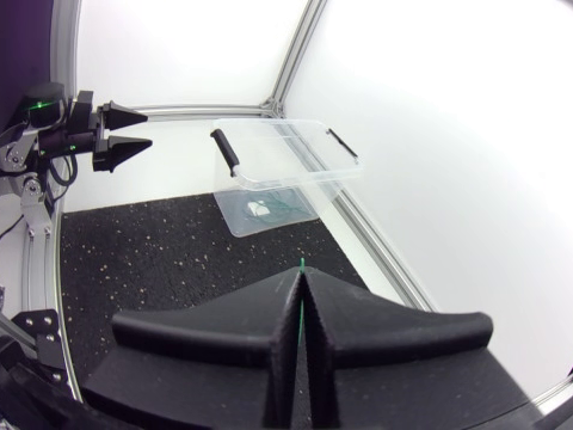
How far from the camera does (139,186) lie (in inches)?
21.86

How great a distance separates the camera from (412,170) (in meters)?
0.56

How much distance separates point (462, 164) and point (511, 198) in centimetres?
12.7

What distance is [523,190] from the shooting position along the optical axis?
0.35 metres

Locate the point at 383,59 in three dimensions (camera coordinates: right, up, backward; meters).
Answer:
(0.236, 0.384, -0.559)

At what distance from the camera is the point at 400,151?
0.58m

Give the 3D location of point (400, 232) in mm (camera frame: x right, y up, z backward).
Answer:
(277, -44, -621)

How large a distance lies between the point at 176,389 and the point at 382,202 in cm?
67.7

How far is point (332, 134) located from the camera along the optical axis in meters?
0.61

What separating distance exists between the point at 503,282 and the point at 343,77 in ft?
2.17

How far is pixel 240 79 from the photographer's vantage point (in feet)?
2.67

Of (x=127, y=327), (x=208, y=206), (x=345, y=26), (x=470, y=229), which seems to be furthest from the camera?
(x=345, y=26)

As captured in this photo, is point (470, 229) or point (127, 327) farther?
point (470, 229)

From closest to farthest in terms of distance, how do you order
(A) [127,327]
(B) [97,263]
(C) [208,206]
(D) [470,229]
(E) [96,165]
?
(A) [127,327] < (E) [96,165] < (B) [97,263] < (D) [470,229] < (C) [208,206]

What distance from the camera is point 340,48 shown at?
2.189 ft

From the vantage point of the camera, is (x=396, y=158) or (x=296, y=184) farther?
(x=396, y=158)

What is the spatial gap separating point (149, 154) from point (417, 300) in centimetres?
75.1

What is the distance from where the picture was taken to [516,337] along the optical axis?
1.217ft

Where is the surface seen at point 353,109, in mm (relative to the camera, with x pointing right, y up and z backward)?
(180, 285, -677)

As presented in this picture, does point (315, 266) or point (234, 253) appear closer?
point (234, 253)

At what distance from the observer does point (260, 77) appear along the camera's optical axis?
2.763 feet

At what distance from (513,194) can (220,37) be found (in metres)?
0.84

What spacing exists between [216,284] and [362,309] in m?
0.45
